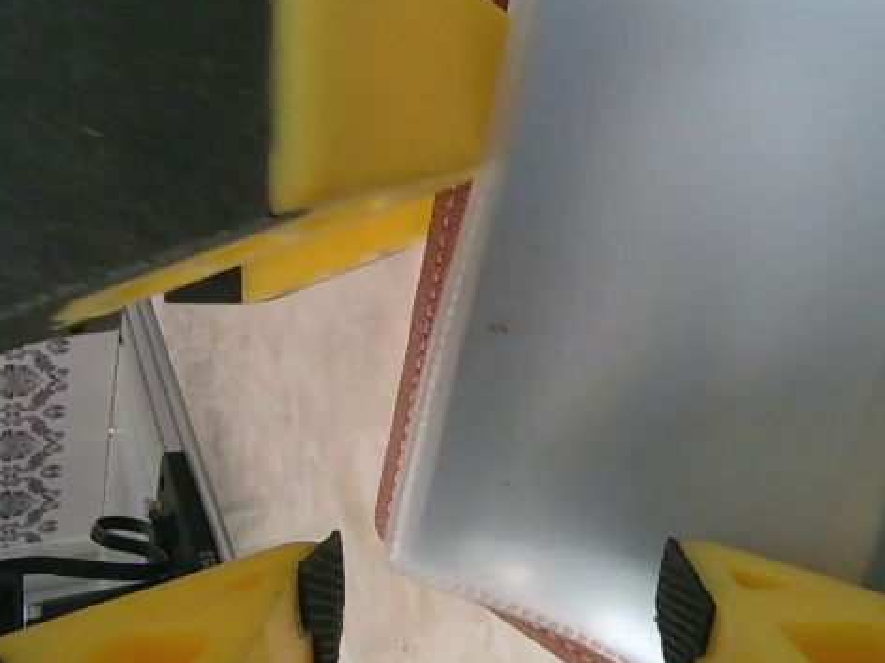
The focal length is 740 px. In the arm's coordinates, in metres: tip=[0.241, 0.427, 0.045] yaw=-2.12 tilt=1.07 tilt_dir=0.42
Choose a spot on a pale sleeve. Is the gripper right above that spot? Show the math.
Pale sleeve: at (722, 272)
Spot straight below the gripper: (563, 564)
Offset right in the picture ~ 0.021 m
Offset up in the picture ~ 0.038 m
Picture right, in the arm's axes = (cos(yaw), sin(yaw)) = (cos(-2.12), sin(-2.12)) = (-0.522, -0.853)
Picture up, in the arm's axes = (-sin(yaw), cos(yaw)) = (0.853, -0.522)
Move = offset right * picture right + offset up * picture up = 0.021 * (-0.522, -0.853) + 0.038 * (0.853, -0.522) = (0.021, -0.038) m
Target = tip + move = (0.241, 0.427) + (0.021, -0.038) = (0.262, 0.389) m
Length of the move = sqrt(0.021**2 + (-0.038)**2) = 0.043 m
Lined up (within 0.02 m)? 0.043 >= 0.02, so no
